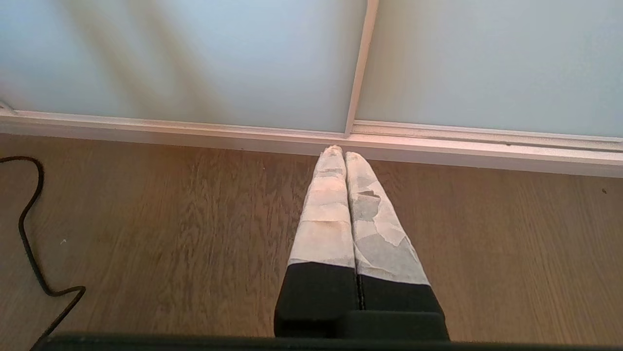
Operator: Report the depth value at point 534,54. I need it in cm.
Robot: Estimated at 49.5 cm.
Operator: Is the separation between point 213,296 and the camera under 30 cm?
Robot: no
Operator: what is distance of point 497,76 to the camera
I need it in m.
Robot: Maybe 0.542 m.
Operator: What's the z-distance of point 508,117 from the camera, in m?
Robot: 0.637 m or so.
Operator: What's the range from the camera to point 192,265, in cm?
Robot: 68.5 cm, roughly.
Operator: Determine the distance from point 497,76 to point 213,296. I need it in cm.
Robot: I'd say 69.4 cm.
